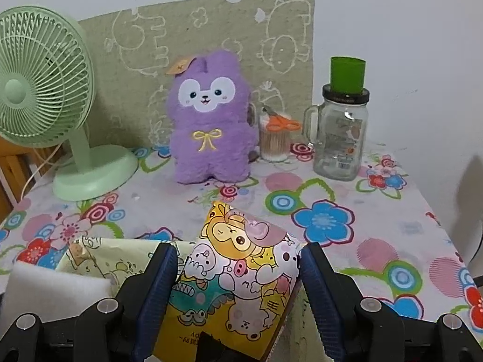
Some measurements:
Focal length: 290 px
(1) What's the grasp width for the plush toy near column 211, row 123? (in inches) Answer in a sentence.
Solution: The plush toy near column 211, row 123 has a width of 4.7 in.
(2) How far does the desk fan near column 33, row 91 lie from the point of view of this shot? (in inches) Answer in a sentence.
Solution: Looking through the camera, the desk fan near column 33, row 91 is about 11.4 in away.
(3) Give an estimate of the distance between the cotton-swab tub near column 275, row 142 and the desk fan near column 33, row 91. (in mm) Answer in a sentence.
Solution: The distance of the cotton-swab tub near column 275, row 142 from the desk fan near column 33, row 91 is about 380 mm.
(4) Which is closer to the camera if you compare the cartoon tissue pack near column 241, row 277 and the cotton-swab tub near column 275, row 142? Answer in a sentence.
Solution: Checking the cartoon tissue pack near column 241, row 277 against the cotton-swab tub near column 275, row 142, the one with less depth is the cartoon tissue pack.
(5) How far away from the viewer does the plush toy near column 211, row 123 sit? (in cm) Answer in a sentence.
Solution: Looking through the camera, the plush toy near column 211, row 123 is about 42.2 cm away.
